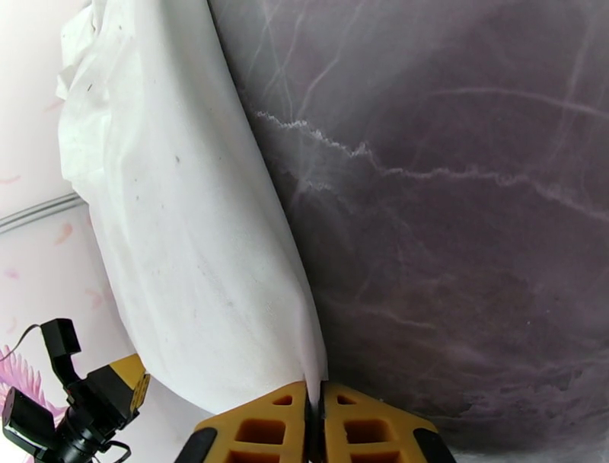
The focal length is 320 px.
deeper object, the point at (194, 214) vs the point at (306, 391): the point at (194, 214)
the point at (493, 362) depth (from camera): 58 millimeters
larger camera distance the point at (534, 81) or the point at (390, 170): the point at (390, 170)
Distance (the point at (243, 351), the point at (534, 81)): 118 millimeters
